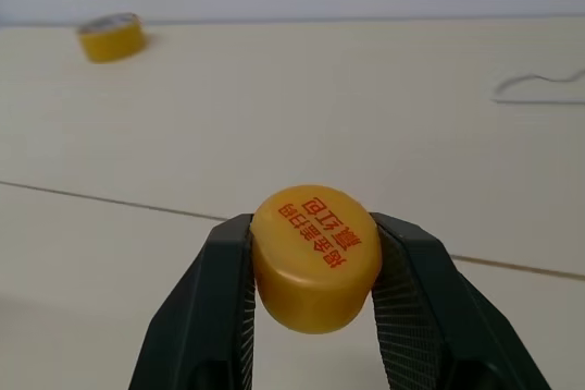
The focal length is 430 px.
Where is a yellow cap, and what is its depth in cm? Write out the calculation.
Position in the image: (315, 248)
Endpoints: (312, 186), (321, 332)
Apparent size = sqrt((321 - 312)**2 + (332 - 186)**2) = 146 px
Real size ~ 3.0 cm
Depth = focal length * real size / apparent size = 430 * 3.0 / 146 = 8.8 cm
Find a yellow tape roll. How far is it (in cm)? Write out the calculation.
Position in the image: (110, 38)
Endpoints: (82, 47), (141, 27)
Apparent size = sqrt((141 - 82)**2 + (47 - 27)**2) = 62 px
Real size ~ 8.0 cm
Depth = focal length * real size / apparent size = 430 * 8.0 / 62 = 55.5 cm
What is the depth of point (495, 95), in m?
0.36
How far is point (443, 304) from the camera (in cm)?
6.5
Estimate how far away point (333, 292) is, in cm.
7.6
